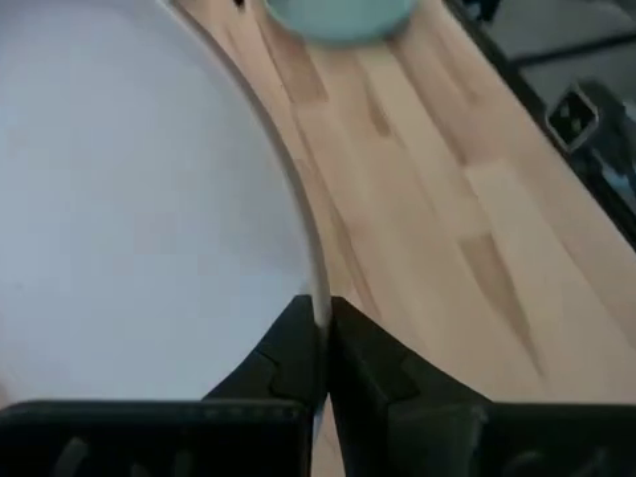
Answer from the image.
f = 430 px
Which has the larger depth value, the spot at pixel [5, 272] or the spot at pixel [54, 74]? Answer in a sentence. The spot at pixel [5, 272], it's more distant.
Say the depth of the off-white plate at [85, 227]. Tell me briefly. Approximately 0.140m.
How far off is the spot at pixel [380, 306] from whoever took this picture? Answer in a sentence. It's roughly 0.336m from the lens.
